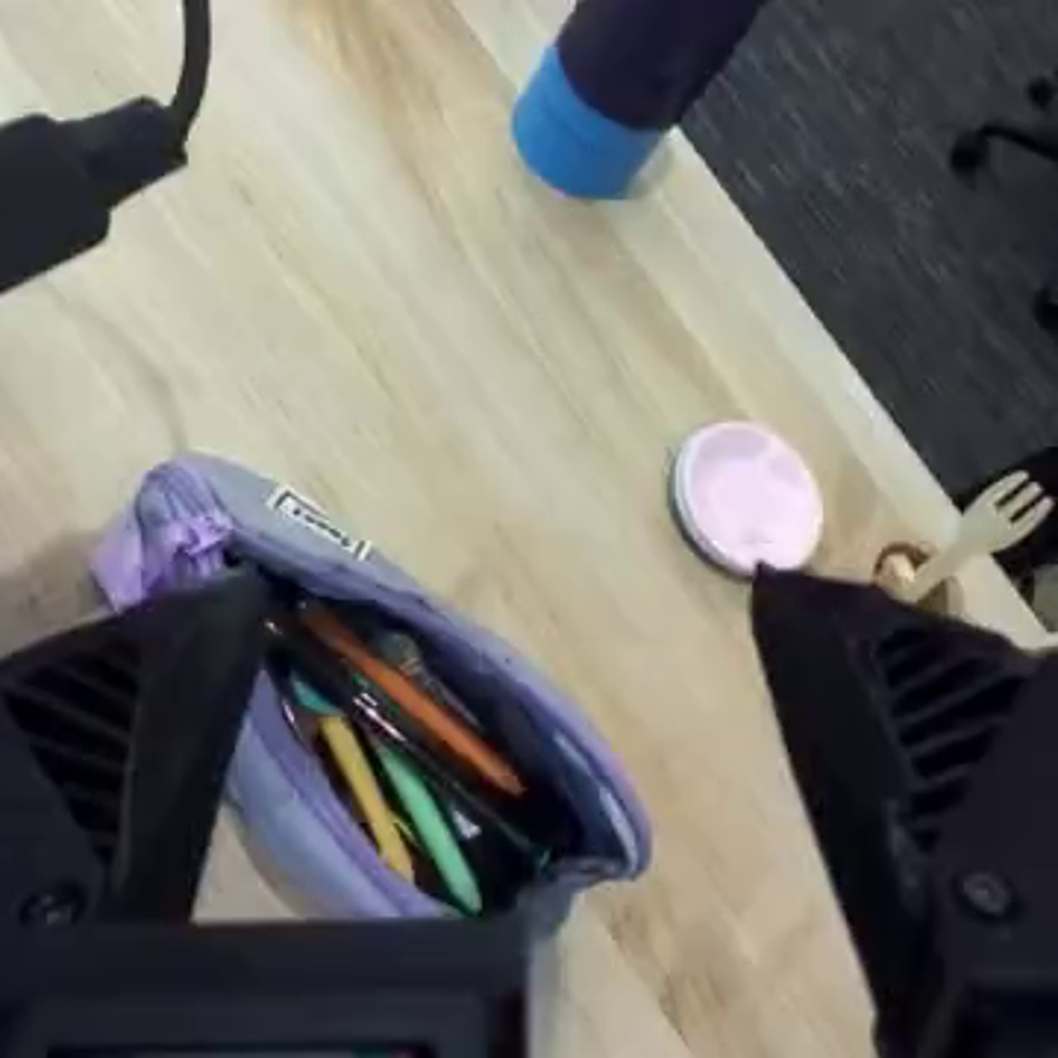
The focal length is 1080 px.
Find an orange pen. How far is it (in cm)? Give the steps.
Location: (418, 706)
Endpoints: (304, 611), (521, 791)
Size in pixels = √((521 − 304)² + (791 − 611)²) = 282 px
Physical size ≈ 10.8 cm
Depth = focal length × physical size / size in pixels = 1080 × 10.8 / 282 = 41.4 cm
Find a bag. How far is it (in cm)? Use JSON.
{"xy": [210, 518], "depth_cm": 33.4}
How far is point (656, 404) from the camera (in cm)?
54.2
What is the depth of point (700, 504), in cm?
51.7
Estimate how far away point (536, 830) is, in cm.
40.2
